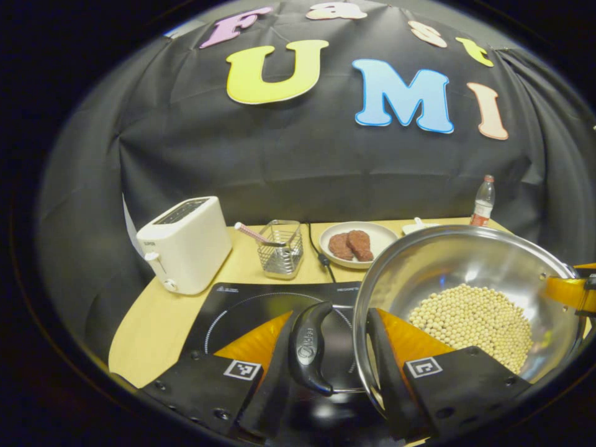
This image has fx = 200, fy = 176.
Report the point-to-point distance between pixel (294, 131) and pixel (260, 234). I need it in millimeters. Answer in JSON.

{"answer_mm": 379}

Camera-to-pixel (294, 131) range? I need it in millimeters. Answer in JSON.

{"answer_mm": 549}

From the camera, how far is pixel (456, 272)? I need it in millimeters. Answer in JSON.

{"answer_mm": 184}

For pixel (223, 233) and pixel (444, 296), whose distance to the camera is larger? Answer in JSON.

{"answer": "pixel (223, 233)"}

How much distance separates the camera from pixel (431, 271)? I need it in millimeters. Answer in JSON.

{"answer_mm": 190}

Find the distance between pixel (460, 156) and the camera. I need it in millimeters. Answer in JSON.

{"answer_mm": 508}

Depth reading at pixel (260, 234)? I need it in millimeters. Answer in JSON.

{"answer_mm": 406}

